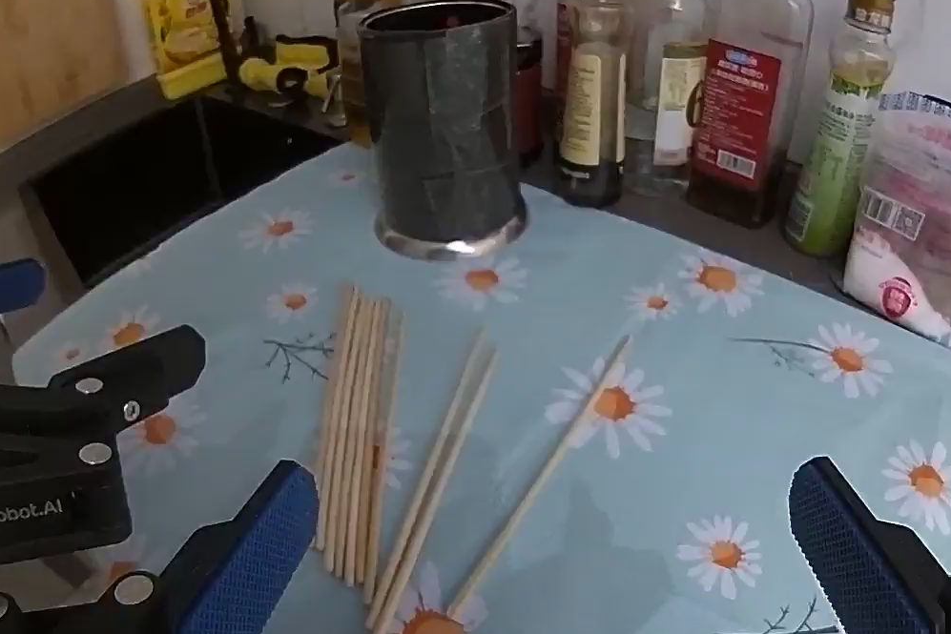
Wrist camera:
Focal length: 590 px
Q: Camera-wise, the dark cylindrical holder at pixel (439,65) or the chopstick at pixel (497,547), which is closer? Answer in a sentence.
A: Comparing how far the dark cylindrical holder at pixel (439,65) and the chopstick at pixel (497,547) are from the camera, the nearer is the chopstick.
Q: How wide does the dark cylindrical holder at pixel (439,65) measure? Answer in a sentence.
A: The width across the dark cylindrical holder at pixel (439,65) works out to 9.4 centimetres.
